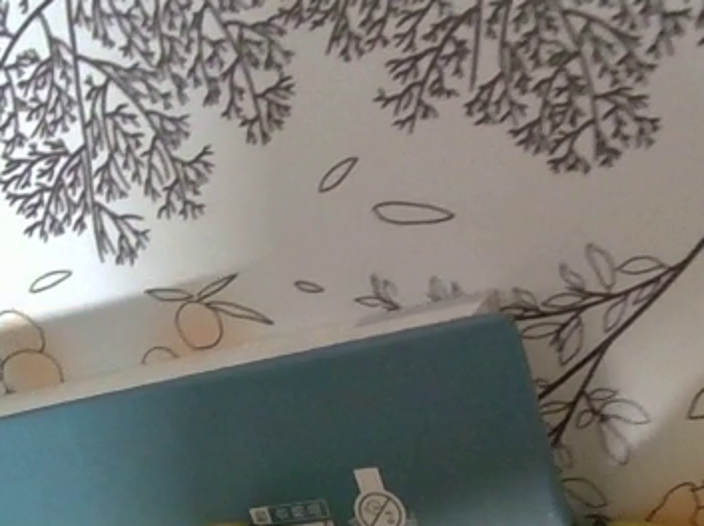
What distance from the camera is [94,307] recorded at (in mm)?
108

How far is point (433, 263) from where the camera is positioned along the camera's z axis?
88 millimetres

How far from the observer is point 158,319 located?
10.4cm

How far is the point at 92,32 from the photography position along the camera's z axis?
96 mm

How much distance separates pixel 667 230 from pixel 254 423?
0.050 meters

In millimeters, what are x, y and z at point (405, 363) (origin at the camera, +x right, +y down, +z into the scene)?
(6, 11, 82)

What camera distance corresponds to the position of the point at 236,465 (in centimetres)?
9.2

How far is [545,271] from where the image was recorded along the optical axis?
0.274 ft

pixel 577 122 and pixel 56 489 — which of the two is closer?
pixel 577 122

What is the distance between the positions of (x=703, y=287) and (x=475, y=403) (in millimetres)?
26

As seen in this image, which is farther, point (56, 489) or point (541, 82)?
point (56, 489)

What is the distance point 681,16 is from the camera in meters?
0.072

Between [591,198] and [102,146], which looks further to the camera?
[102,146]

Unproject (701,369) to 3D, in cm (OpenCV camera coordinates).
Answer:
(3.7, 1.1, 8.0)

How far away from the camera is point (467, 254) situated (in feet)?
0.283

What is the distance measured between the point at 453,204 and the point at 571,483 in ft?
0.117

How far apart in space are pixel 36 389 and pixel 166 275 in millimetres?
30

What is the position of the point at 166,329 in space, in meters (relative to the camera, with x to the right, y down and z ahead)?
(-0.024, 0.009, 0.104)

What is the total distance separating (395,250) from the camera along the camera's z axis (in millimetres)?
89
